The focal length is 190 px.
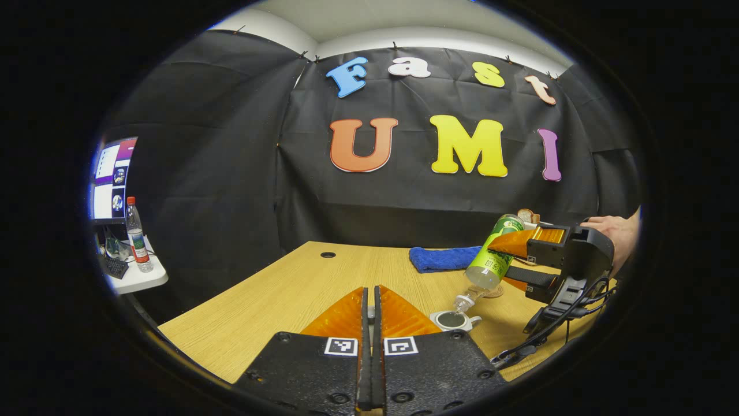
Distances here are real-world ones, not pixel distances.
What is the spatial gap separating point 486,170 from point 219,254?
1.164 meters

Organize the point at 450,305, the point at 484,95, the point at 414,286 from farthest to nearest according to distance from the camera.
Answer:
1. the point at 484,95
2. the point at 414,286
3. the point at 450,305

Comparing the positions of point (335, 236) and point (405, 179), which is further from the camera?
point (335, 236)

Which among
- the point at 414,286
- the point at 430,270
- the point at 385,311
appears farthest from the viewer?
the point at 430,270

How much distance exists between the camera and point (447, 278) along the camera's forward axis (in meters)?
0.420

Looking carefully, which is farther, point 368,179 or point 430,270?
point 368,179

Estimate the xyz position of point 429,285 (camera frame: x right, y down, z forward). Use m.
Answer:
(0.146, 0.209, 0.393)

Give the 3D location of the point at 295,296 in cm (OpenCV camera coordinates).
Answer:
(-15.3, 20.2, 31.7)

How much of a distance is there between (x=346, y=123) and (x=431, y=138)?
399 mm

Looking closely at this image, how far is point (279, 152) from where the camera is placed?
79.9 centimetres

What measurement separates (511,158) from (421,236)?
557 mm

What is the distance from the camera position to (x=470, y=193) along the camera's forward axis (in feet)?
2.090

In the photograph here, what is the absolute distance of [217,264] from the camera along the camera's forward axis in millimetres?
533

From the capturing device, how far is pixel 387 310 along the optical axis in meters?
0.102

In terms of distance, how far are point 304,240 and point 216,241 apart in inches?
16.57

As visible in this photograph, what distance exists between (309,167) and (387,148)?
1.177ft

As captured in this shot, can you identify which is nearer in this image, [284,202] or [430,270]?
[430,270]

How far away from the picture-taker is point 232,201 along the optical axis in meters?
0.603

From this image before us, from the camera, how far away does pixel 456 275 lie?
437 millimetres

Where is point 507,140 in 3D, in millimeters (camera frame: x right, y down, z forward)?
(605, -347, 573)

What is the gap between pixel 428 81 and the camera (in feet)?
2.158

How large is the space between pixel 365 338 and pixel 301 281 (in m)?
0.375

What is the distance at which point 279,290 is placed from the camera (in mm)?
327
